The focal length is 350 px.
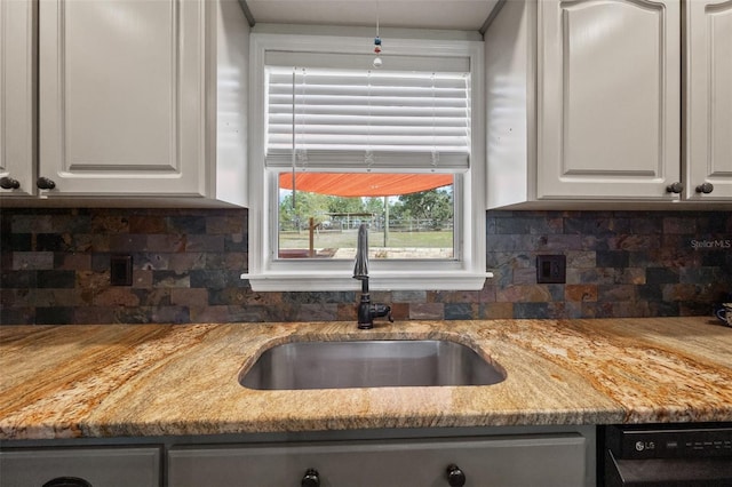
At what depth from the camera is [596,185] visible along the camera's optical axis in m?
1.07

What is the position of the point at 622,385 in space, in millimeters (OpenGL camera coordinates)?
(582, -322, -784)

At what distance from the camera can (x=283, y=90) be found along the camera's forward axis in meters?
1.41

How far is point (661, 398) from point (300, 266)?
119 cm

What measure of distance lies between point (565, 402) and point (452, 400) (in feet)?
0.75

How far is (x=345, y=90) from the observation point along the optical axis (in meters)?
1.42

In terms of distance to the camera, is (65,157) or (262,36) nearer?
(65,157)

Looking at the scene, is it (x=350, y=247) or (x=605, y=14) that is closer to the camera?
(x=605, y=14)

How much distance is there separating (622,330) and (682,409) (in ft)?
2.07

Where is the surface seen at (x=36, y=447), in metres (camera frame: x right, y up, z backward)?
(-0.64, -0.40, -0.68)

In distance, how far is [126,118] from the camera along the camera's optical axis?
99 cm

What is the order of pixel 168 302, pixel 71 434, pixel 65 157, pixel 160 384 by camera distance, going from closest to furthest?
1. pixel 71 434
2. pixel 160 384
3. pixel 65 157
4. pixel 168 302

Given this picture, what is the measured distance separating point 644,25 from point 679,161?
439mm

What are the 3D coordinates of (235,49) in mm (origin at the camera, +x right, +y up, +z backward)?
(-448, 663, -1184)

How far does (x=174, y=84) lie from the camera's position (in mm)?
993

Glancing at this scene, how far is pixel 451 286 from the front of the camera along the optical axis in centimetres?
139

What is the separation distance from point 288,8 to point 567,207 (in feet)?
4.14

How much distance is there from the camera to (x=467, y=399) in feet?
2.36

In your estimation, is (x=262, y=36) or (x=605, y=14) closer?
(x=605, y=14)

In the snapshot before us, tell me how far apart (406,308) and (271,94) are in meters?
1.03

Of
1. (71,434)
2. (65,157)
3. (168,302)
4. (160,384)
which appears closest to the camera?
(71,434)

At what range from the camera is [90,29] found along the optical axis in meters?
0.98

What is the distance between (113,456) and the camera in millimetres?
674
